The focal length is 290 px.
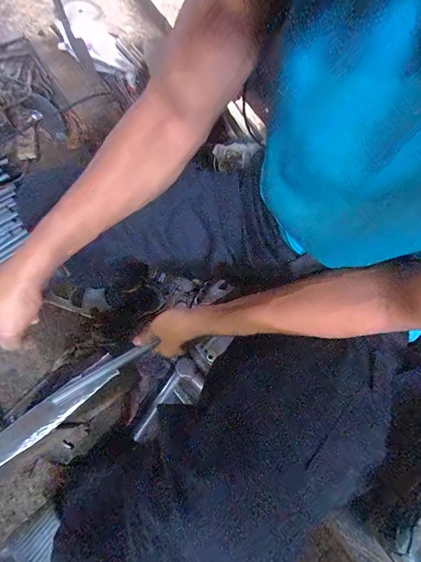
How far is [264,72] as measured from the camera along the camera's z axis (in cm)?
27.0

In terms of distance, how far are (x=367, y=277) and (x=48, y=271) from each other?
34.4cm

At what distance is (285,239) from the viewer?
0.38m

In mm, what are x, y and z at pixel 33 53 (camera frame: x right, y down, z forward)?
(-737, -946, 1194)

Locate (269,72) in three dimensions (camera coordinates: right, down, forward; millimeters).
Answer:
(55, -195, 269)

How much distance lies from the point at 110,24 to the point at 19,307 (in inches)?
64.19

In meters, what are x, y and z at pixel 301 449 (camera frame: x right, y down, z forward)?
(0.179, 0.331, 0.565)

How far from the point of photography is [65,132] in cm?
105.8

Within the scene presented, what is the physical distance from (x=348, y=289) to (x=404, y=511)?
0.40 metres

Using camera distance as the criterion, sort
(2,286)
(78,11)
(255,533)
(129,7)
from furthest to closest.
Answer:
(129,7), (78,11), (255,533), (2,286)

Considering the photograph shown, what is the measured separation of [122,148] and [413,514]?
645 millimetres

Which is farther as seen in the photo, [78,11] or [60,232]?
[78,11]

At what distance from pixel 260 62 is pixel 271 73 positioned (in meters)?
0.01

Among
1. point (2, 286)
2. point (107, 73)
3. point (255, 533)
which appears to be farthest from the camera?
point (107, 73)

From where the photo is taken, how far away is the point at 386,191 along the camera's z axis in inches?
10.03

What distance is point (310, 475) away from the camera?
531 millimetres

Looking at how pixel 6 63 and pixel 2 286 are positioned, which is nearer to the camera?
pixel 2 286

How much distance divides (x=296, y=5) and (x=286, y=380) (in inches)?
24.80

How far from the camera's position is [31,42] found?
122.8 cm

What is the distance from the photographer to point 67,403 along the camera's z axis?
44.6 cm

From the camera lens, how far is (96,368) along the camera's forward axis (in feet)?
1.50

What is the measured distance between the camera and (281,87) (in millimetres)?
276

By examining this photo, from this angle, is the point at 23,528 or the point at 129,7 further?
the point at 129,7
